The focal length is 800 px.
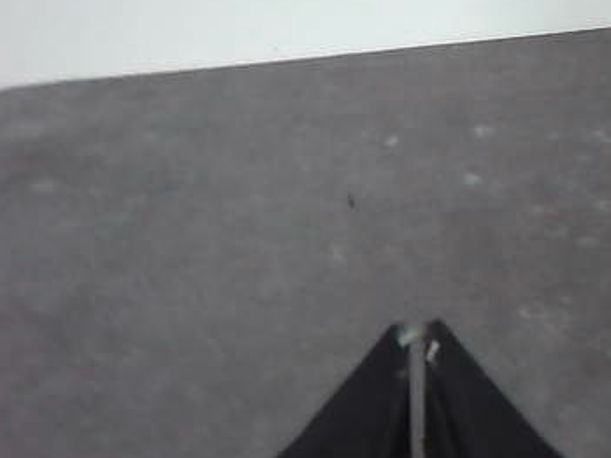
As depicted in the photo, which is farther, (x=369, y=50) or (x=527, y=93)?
(x=369, y=50)

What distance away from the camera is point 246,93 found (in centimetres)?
67.3

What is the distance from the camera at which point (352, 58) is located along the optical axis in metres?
0.715

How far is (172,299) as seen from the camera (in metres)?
0.431

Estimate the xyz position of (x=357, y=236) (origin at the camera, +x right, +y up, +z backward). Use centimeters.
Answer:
(2.9, -0.4, -45.6)

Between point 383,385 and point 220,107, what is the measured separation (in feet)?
1.865

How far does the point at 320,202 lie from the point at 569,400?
0.216m

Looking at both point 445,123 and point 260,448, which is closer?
point 260,448

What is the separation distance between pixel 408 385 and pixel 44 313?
1.178 feet

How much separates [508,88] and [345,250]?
0.243 m

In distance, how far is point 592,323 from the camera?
0.360 m

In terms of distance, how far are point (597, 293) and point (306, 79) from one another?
1.213ft

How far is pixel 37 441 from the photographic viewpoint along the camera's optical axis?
0.358 m

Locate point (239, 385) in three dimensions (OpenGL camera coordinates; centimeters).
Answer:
(-2.8, -6.8, -36.6)

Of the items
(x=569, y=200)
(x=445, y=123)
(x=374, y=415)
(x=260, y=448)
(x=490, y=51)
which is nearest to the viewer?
(x=374, y=415)

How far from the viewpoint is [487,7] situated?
2.299ft

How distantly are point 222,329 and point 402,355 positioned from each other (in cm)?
29.9

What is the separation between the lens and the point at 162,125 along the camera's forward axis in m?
0.635

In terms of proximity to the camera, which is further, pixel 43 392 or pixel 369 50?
pixel 369 50

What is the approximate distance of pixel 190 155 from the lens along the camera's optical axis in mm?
579

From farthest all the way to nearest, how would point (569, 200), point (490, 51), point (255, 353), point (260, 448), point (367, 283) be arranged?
point (490, 51) → point (569, 200) → point (367, 283) → point (255, 353) → point (260, 448)

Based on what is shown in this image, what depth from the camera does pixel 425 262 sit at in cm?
42.3

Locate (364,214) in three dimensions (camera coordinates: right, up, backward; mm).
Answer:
(35, 8, -474)
